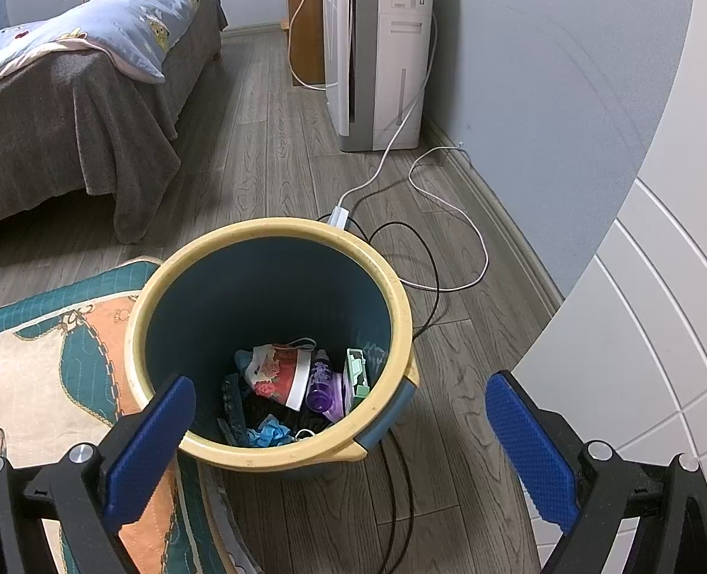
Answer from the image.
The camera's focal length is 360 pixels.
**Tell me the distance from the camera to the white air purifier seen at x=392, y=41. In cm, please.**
75

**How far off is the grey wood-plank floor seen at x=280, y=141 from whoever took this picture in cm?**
104

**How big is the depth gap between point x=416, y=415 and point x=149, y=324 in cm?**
21

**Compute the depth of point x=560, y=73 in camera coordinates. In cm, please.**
44

